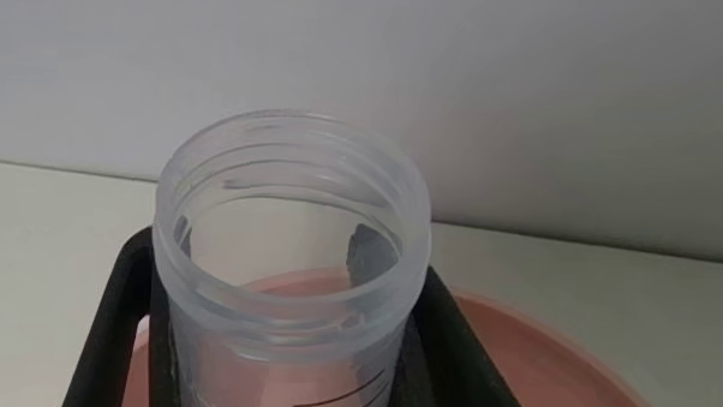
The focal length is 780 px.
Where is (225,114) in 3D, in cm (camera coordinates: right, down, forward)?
(-4.2, -2.7, 23.8)

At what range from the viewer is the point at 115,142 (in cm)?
25.4

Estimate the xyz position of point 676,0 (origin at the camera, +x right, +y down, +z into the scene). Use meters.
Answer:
(0.069, -0.045, 0.196)

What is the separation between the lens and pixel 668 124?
0.763ft

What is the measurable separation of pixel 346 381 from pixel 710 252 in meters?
0.221

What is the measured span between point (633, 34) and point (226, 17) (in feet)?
0.324

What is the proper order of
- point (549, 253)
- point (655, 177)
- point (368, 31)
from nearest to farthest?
point (368, 31) < point (655, 177) < point (549, 253)

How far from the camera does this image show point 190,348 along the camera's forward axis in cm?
10.0

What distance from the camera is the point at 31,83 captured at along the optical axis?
229mm

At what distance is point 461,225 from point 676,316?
74mm

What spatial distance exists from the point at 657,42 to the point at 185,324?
0.153 metres

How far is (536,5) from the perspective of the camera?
0.198 m

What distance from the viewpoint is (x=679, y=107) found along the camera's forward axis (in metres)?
0.227

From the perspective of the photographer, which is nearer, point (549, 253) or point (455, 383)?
point (455, 383)

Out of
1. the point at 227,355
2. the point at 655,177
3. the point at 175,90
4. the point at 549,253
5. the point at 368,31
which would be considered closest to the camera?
the point at 227,355

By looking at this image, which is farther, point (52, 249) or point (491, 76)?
point (52, 249)

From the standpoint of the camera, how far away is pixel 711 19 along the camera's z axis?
0.201m

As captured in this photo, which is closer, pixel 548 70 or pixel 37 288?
pixel 548 70

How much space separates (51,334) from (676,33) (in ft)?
0.637

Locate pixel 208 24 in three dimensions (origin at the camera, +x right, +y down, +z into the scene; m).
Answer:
(-0.041, -0.047, 0.206)

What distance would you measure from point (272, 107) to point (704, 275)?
157 millimetres

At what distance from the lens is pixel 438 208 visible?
27.6 centimetres

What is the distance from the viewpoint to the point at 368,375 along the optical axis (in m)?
0.101
